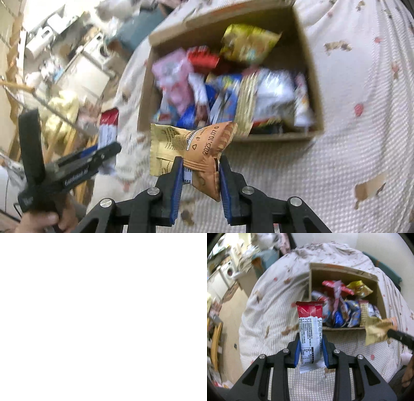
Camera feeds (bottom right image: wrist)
The distance of the bed at [274, 305] from the point at [333, 342] is about 26.3 cm.
The distance between the lens and the point at [365, 282] is 24.5 cm.
The depth of the bed at [274, 305] is 30.1 cm.
Of the point at [261, 329] and the point at [321, 266], the shallower in depth is the point at [261, 329].
From where the picture was taken, the point at [268, 278] is about 33.2 cm away.
The estimated distance from the point at [305, 267] to the point at [365, 282] is 41.1 cm.
